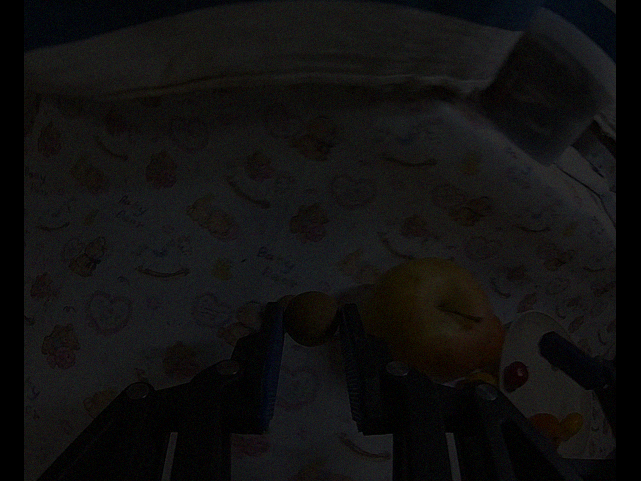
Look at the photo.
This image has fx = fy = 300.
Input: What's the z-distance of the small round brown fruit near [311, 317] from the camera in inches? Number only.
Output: 4.5
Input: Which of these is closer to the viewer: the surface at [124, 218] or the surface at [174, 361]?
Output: surface at [174, 361]
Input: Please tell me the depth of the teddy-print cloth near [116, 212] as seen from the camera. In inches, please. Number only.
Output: 8.1
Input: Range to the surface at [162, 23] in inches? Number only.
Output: 4.0
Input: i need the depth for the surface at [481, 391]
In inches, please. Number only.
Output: 2.5
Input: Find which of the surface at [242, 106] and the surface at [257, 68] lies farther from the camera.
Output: surface at [242, 106]
